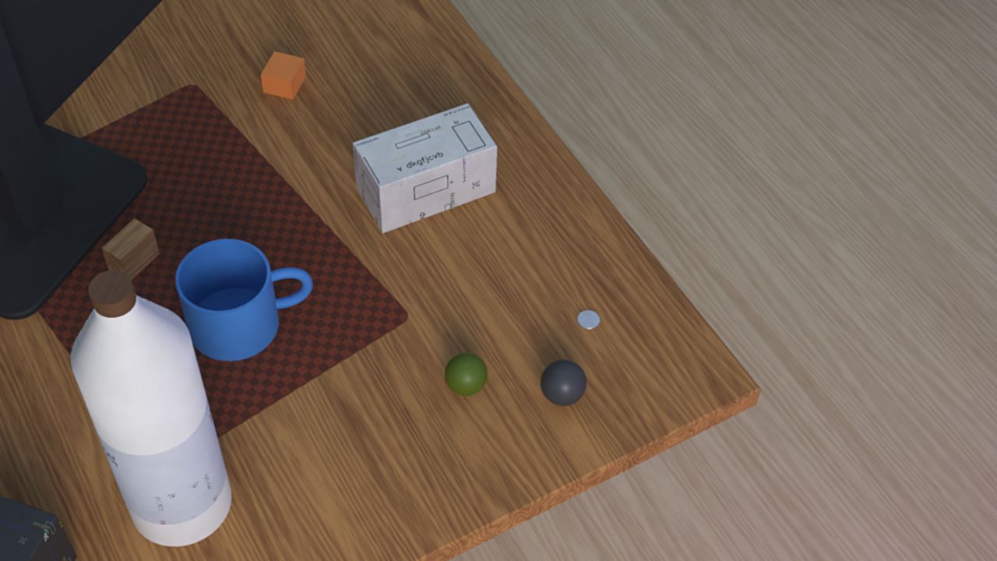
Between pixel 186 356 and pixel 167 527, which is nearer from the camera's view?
pixel 186 356

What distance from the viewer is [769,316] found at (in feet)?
7.854

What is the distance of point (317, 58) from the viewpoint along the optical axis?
1.548 m

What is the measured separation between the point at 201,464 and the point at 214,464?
2.6 centimetres

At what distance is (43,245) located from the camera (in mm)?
1365

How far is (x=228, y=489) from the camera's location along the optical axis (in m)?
1.198

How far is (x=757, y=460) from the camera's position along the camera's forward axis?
87.46 inches

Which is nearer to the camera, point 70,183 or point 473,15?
point 70,183

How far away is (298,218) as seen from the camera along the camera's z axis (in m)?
1.407

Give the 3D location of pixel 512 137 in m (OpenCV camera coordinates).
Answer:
(0.015, -0.153, 1.482)

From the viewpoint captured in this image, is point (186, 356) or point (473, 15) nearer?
point (186, 356)

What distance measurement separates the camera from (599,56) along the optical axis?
9.097 feet

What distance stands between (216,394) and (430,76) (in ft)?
1.503

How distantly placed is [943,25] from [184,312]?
2068 mm

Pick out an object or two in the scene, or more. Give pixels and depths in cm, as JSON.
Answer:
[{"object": "mug", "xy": [229, 287], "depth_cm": 134.6}, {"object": "coin", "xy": [588, 319], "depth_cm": 133.7}]

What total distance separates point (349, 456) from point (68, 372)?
0.280m

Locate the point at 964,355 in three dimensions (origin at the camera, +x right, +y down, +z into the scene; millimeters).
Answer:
(793, 128, 2355)

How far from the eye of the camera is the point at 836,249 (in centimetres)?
248.8
